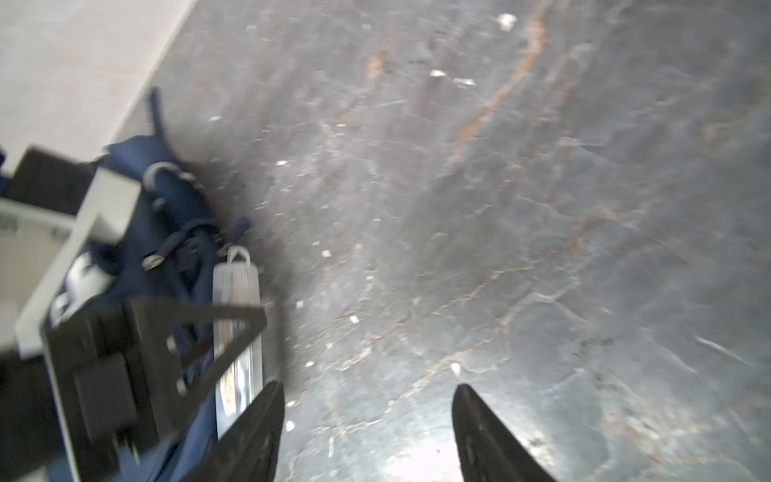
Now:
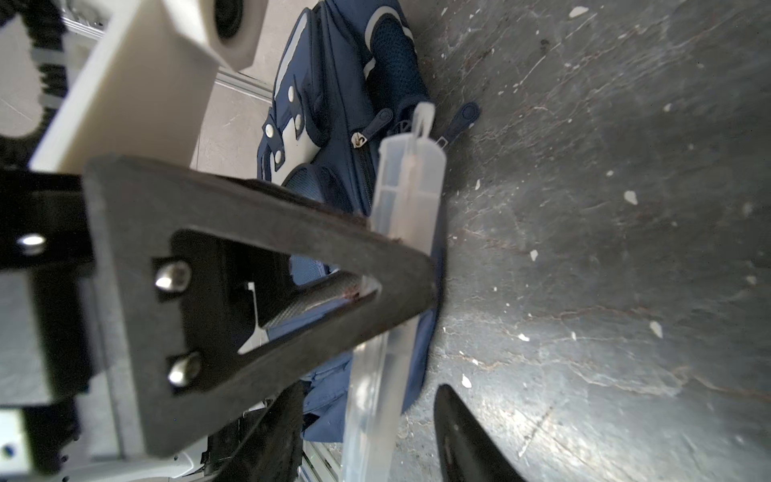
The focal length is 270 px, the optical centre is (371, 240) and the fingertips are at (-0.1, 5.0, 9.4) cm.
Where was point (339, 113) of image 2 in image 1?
[132, 244]
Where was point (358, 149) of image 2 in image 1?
[155, 269]
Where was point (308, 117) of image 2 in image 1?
[97, 256]
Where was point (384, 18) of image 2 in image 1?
[161, 169]
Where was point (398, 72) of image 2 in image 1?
[181, 204]
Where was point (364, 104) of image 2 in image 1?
[155, 231]
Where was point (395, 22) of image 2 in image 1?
[172, 172]
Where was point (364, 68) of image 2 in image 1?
[152, 204]
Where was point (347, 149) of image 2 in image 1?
[142, 272]
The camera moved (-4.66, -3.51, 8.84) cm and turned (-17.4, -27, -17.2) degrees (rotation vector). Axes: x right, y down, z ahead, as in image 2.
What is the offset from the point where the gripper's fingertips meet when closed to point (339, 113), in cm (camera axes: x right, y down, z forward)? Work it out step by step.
In image 1: (132, 244)
Lens distortion: small
Corrected for the turn = (132, 244) rotated by (17.4, 27, 17.2) degrees = (310, 125)
Disparity in x = 310 - 339 = -29 px
Pixels from centre = 310 - 371 = -61 px
Depth = (focal length × move right - pixels from centre × move ahead) / disparity = (270 × (-4.66) - (-61) × 8.84) / (-29) = (-1258.2 - (-539.24)) / (-29) = -718.96 / (-29) = 24.8 cm
Right of the camera ≈ -2.9 cm
Down from the camera ≈ -11.0 cm
From the fingertips = (right, down, depth) - fingertips = (-2.9, -11.0, 24.8) - (-0.1, 5.0, 9.4) = (-2.8, -16.0, 15.4) cm
Between the fingers? no
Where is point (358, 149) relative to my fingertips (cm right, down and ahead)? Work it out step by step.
In image 1: (155, 269)
Lens distortion: small
Corrected for the turn = (155, 269) rotated by (17.4, 27, 17.2) degrees = (322, 151)
Disparity in x = 322 - 358 = -36 px
Pixels from centre = 322 - 371 = -49 px
Depth = (focal length × move right - pixels from centre × move ahead) / disparity = (270 × (-4.66) - (-49) × 8.84) / (-36) = (-1258.2 - (-433.16)) / (-36) = -825.04 / (-36) = 22.9 cm
Right of the camera ≈ -1.0 cm
Down from the camera ≈ -7.3 cm
From the fingertips = (right, down, depth) - fingertips = (-1.0, -7.3, 22.9) - (-0.1, 5.0, 9.4) = (-0.9, -12.3, 13.5) cm
Between the fingers? no
